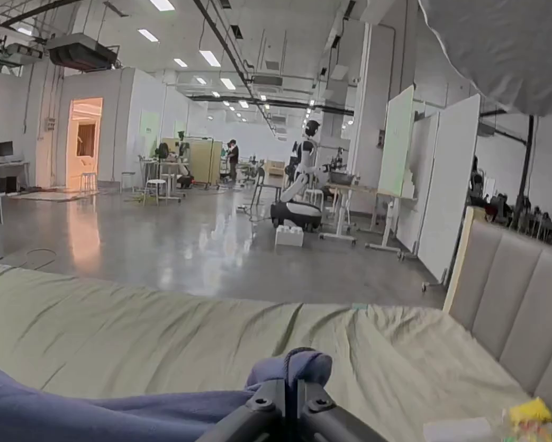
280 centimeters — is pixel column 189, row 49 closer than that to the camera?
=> no
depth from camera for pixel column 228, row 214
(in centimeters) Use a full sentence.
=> From the viewpoint of this photo, pixel column 228, row 214 is 487.1 centimeters away.
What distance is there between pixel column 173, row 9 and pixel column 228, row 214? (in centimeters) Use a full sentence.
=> The actual distance between pixel column 173, row 9 and pixel column 228, row 214 is close to 360.4 centimeters.
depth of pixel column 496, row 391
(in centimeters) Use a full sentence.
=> The depth of pixel column 496, row 391 is 48.8 centimeters.
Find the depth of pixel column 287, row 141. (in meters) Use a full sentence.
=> Pixel column 287, row 141 is at a depth of 7.232 meters.
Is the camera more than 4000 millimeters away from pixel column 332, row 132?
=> yes
